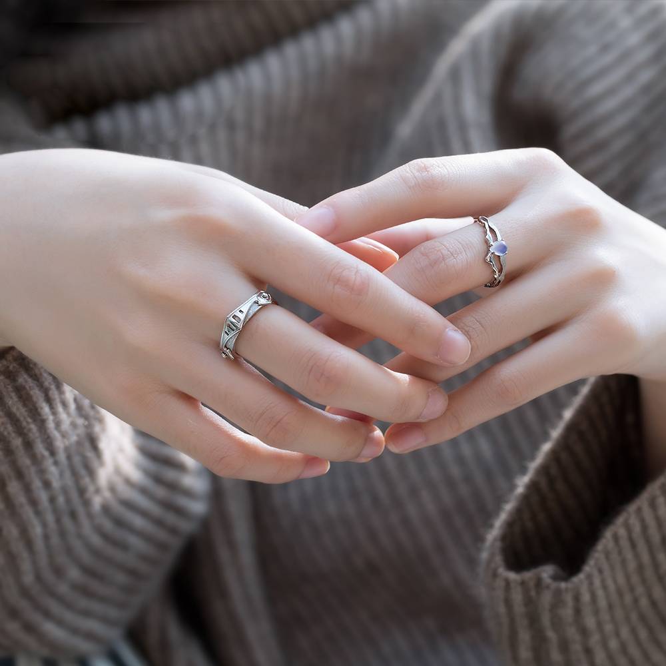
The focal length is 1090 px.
(1) how long is the silver ring @ (494,251)
Answer in a sentence.
Solution: The real-world length of the silver ring @ (494,251) comes to approximately 0.018 meters.
